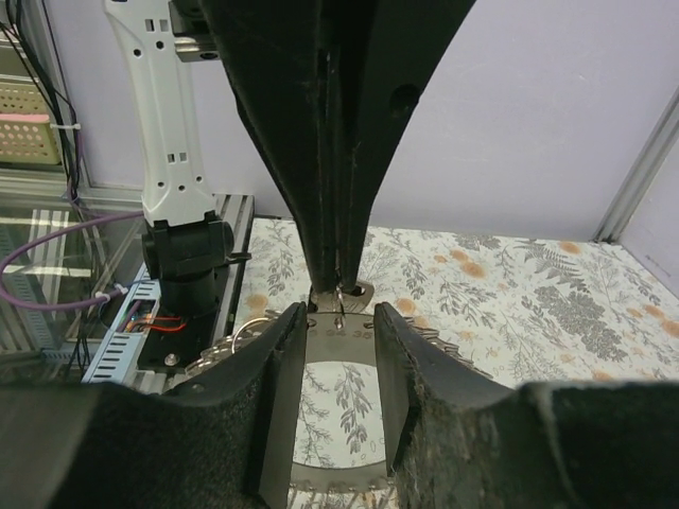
Operator: Which is at a greater distance from the camera, the surface at (221, 151) or the surface at (389, 141)?
A. the surface at (221, 151)
B. the surface at (389, 141)
Robot: A
Operator: Can you tell how far the surface at (590, 224) is from the camera?
A. 33.6 inches
B. 15.4 inches
Robot: A
Operator: Depth to the surface at (155, 217), please.
A. 15.5 inches
B. 8.5 inches
Robot: A
Operator: Find the depth of the surface at (507, 185).
A. 30.9 inches
B. 51.8 inches
C. 18.5 inches
D. 86.6 inches
Robot: A
